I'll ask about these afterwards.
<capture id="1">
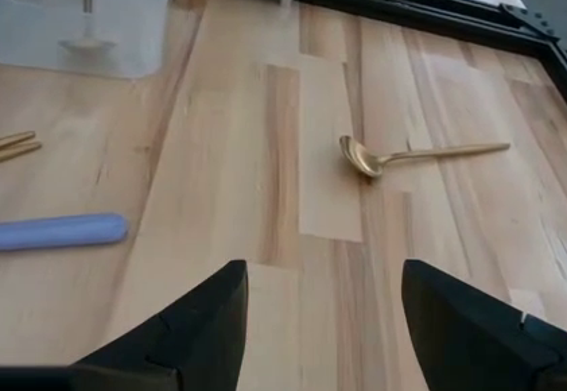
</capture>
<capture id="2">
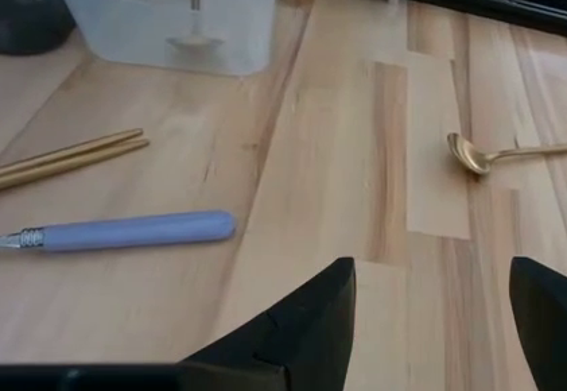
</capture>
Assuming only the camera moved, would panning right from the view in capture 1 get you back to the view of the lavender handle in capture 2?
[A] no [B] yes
[A] no
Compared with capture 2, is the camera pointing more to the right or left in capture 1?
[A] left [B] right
[B] right
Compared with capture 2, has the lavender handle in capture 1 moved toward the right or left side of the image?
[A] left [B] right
[A] left
